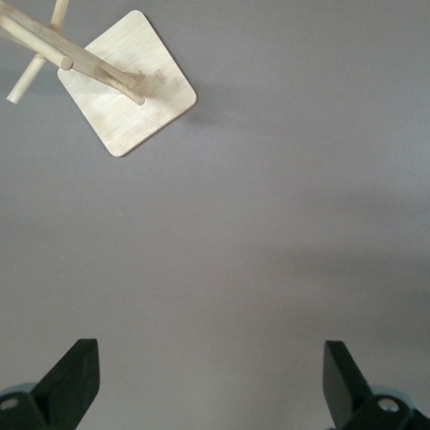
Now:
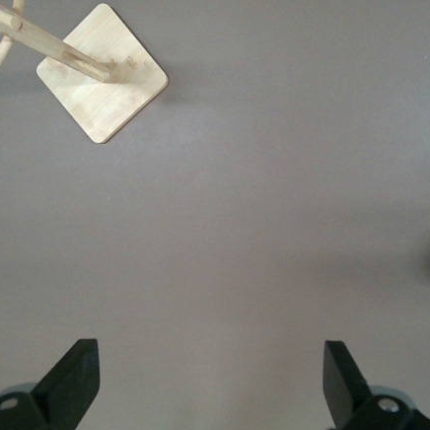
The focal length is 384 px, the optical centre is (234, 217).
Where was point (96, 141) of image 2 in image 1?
[114, 154]
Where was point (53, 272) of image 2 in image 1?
[55, 284]
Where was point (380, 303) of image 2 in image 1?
[388, 349]
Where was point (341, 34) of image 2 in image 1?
[383, 73]
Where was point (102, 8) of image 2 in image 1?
[135, 15]
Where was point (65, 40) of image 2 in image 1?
[91, 44]
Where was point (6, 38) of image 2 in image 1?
[39, 56]
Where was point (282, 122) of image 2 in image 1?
[311, 157]
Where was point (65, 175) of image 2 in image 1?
[77, 184]
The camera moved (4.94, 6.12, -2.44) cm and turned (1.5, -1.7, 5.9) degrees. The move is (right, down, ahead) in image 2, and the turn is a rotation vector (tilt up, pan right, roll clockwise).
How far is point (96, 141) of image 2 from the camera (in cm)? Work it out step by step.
Same point in image 1: (114, 154)
Lens distortion: small
With the camera's turn undone = (114, 154) rotated by (-1.5, 1.7, -5.9) degrees = (122, 177)
Shift in y = 177 - 141 = 36 px
Pixels from centre = 177 - 217 = -40 px
Depth = (focal length * move down - pixels from centre * move ahead) / shift = (384 * 6.12 - (-40) * (-2.44)) / 36 = (2350.08 - 97.6) / 36 = 2252.48 / 36 = 62.6 cm
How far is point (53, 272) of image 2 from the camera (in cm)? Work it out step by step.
Same point in image 1: (55, 284)
Lens distortion: small
With the camera's turn undone = (55, 284) rotated by (-1.5, 1.7, -5.9) degrees = (76, 311)
Shift in y = 311 - 272 = 39 px
Pixels from centre = 311 - 217 = 94 px
Depth = (focal length * move down - pixels from centre * move ahead) / shift = (384 * 6.12 - 94 * (-2.44)) / 39 = (2350.08 - (-229.36)) / 39 = 2579.44 / 39 = 66.1 cm
